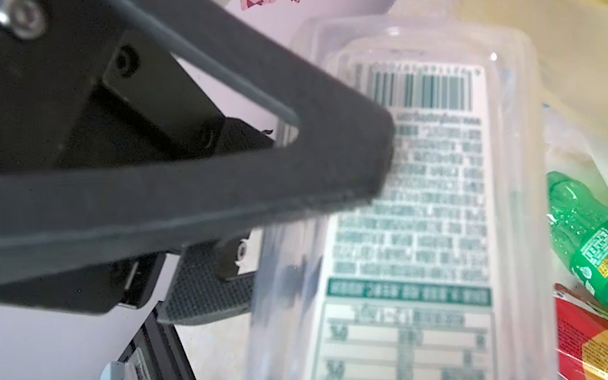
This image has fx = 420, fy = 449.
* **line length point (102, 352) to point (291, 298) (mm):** 810
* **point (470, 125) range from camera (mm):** 76
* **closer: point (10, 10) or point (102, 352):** point (10, 10)
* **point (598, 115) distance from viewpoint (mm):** 132
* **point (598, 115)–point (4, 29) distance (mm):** 163
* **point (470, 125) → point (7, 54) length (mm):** 79
